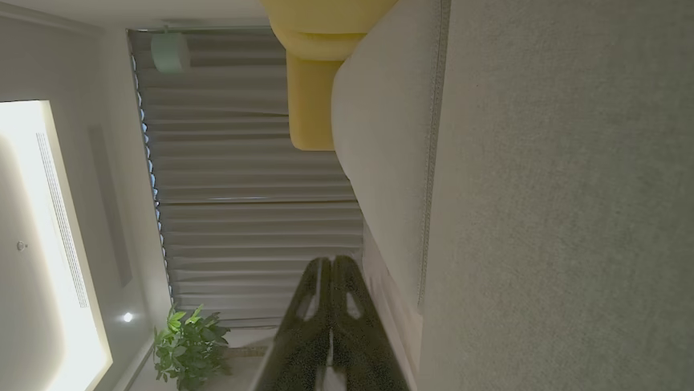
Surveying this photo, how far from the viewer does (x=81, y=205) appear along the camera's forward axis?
10.186ft

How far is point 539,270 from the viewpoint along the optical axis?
0.676 ft

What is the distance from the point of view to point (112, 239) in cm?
353.3

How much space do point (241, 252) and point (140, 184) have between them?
3.821ft

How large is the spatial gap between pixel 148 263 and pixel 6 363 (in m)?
1.64

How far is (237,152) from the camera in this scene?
12.409ft

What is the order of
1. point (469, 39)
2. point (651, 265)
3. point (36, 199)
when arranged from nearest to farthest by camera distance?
point (651, 265) → point (469, 39) → point (36, 199)

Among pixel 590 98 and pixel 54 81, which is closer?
pixel 590 98

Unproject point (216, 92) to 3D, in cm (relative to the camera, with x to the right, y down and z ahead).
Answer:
(-118.7, -92.5, 364.3)

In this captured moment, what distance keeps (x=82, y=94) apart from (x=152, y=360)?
8.318 feet

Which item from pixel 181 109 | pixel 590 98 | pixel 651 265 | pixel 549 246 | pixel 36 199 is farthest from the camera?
pixel 181 109

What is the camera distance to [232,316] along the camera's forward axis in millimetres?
4160

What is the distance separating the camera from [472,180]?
0.29 meters

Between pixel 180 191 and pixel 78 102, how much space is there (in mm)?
1122

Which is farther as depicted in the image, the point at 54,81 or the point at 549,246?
the point at 54,81

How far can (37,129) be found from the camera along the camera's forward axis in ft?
8.87

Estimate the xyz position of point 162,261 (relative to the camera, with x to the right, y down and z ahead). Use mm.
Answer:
(-1902, 675, 3941)

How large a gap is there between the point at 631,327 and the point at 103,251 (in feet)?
13.05

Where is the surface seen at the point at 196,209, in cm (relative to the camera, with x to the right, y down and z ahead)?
(-149.4, 13.6, 388.0)

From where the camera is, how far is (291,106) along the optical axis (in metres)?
2.88

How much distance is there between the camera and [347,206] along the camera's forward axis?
396.8cm

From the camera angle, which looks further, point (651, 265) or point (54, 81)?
point (54, 81)

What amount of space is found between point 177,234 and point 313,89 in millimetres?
2183
